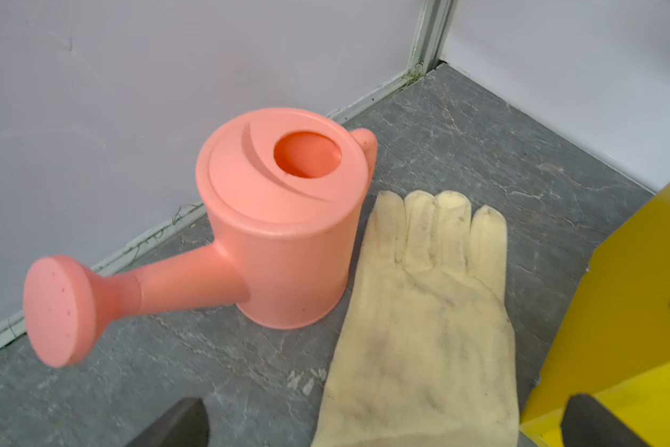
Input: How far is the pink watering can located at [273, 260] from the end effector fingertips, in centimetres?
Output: Around 12.3 centimetres to the pink watering can located at [273, 260].
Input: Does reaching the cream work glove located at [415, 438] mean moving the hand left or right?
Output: Right, that's it.
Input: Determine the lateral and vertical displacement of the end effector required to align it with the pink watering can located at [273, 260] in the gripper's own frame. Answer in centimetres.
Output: The sideways and vertical offset from the gripper's axis to the pink watering can located at [273, 260] is 5.5 centimetres left and 2.3 centimetres down.
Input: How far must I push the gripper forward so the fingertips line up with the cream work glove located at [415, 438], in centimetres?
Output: Roughly 8.9 centimetres.
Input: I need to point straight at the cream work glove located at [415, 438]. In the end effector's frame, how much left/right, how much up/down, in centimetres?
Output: To center the cream work glove located at [415, 438] on the tool axis, the gripper moves 2.7 centimetres right and 14.3 centimetres down.
